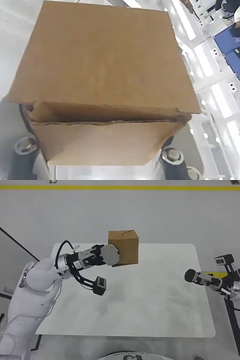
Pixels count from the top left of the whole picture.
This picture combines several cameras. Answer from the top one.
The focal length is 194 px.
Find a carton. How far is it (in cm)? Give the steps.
Position in the image: (97, 80)
Edges: (13, 80), (194, 93)
Apparent size = √((194 − 13)² + (93 − 80)²) = 181 px
True size ≈ 8.0 cm
Depth = focal length × true size / apparent size = 194 × 8.0 / 181 = 8.6 cm
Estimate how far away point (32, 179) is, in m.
0.078
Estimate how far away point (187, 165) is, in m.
0.092
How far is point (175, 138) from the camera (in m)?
0.101
